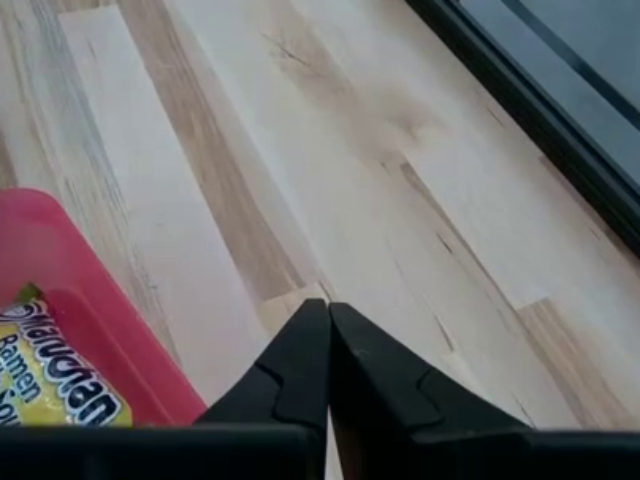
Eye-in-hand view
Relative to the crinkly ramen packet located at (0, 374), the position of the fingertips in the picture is higher.
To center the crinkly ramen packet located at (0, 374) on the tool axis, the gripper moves 11.0 centimetres left and 5.4 centimetres down.
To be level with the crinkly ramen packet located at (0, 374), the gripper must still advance 5.7 centimetres.
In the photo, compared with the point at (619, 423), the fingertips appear higher.
